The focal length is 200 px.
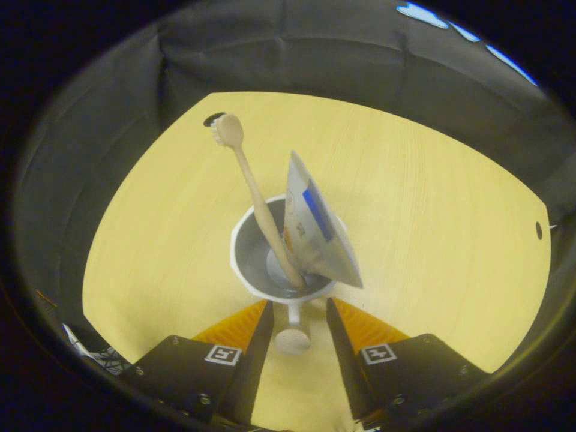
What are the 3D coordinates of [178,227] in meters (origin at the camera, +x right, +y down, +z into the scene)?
(-0.161, 0.018, 0.248)

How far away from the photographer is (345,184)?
0.824ft

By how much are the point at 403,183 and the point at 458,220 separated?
11.3 centimetres

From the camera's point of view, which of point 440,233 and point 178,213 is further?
point 178,213

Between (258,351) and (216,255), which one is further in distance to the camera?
(216,255)

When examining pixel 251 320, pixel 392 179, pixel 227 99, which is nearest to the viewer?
pixel 251 320

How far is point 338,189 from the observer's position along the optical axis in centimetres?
24.9

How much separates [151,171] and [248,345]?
15.44 inches

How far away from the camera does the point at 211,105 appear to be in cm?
40.2

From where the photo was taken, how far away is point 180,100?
62.8 cm

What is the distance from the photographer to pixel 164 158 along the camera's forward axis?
1.060 ft

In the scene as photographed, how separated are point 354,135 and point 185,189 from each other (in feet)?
0.98

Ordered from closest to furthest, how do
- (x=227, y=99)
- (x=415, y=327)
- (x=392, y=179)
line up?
(x=415, y=327)
(x=392, y=179)
(x=227, y=99)

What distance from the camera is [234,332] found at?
3.61 inches

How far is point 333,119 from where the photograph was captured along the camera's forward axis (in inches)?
12.55

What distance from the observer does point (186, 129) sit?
360 mm

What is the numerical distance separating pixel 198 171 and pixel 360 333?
0.32 m

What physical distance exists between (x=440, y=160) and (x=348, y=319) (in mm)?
343

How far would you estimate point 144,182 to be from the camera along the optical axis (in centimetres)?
30.1

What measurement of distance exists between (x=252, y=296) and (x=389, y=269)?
165mm

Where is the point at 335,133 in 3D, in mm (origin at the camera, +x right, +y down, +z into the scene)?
(80, -163, 298)

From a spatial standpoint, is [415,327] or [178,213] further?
[178,213]

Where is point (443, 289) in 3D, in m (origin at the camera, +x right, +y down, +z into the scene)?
(0.199, 0.108, 0.171)
